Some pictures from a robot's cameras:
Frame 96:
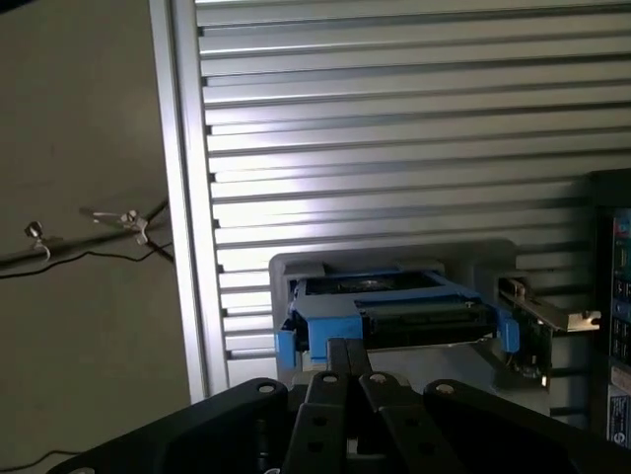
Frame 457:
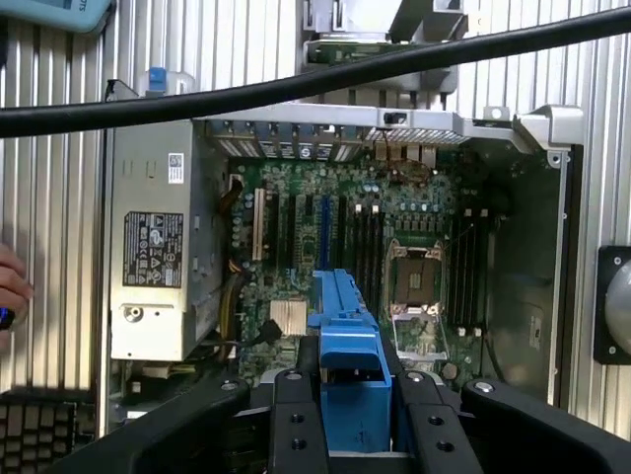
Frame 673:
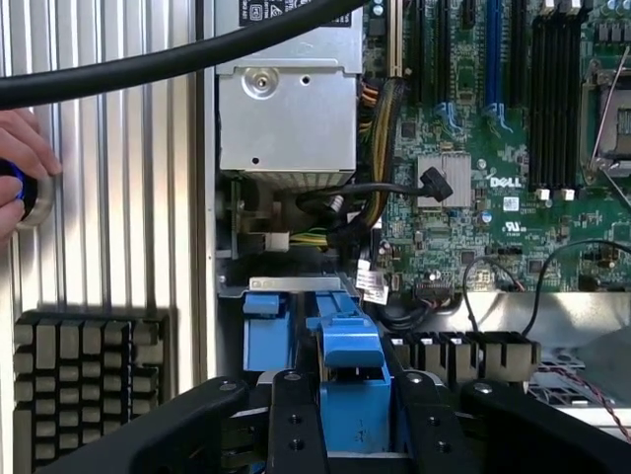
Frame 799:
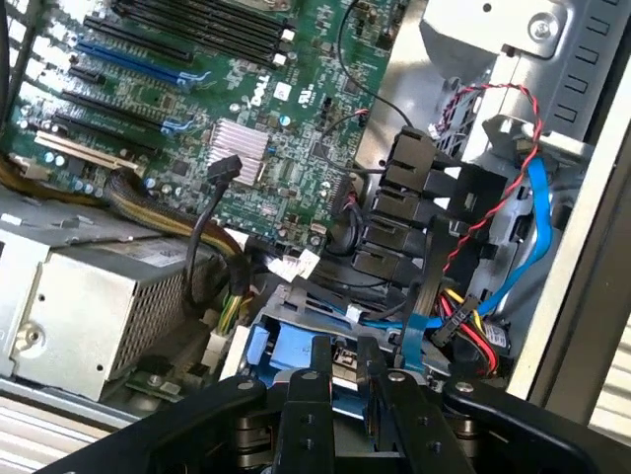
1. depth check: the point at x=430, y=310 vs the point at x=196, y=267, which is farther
point at x=196, y=267
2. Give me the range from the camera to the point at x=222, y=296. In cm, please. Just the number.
33.4
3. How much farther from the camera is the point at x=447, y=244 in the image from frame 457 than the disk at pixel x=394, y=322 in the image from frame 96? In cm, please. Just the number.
29.9
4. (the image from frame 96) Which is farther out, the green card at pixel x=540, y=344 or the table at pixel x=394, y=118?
table
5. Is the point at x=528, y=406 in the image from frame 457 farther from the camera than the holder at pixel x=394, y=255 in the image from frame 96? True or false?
False
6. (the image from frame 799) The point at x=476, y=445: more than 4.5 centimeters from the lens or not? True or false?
True
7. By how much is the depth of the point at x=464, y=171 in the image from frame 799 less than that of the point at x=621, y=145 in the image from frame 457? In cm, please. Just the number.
26.7
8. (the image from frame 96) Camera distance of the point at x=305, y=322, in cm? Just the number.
19.8
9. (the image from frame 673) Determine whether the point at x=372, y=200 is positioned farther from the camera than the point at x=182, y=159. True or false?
False
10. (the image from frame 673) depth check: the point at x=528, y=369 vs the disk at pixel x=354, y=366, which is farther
point at x=528, y=369
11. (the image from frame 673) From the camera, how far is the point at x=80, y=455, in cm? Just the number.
7.3
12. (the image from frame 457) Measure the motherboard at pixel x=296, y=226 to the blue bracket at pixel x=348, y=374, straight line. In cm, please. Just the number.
37.5
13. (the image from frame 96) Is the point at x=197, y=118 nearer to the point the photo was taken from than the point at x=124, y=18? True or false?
True
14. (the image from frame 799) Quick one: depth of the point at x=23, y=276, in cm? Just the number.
18.2
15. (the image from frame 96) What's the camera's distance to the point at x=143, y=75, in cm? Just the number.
114.4
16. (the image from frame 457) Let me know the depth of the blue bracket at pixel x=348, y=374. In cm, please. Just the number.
11.6
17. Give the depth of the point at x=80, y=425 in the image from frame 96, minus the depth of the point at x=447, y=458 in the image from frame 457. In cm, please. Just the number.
118.5
